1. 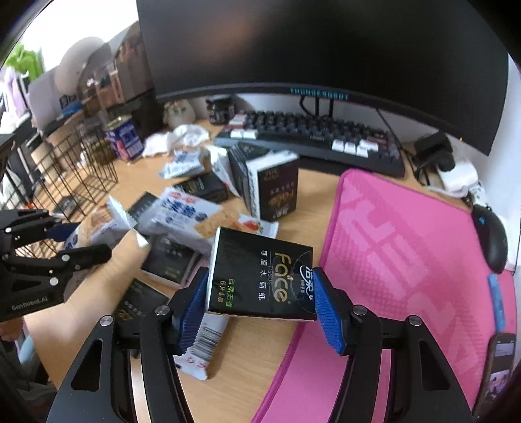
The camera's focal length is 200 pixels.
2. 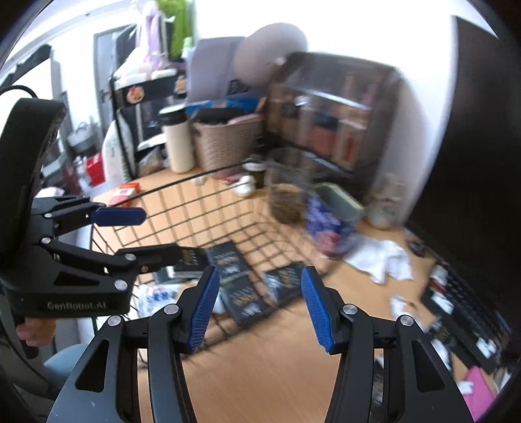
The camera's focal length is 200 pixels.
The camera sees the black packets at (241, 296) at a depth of 239 mm.
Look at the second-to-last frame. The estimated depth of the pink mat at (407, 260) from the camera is 156 mm.
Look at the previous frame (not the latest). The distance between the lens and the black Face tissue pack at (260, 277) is 101 mm.
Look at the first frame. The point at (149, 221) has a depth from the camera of 149 mm.
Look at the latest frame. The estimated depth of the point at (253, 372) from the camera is 187 mm.
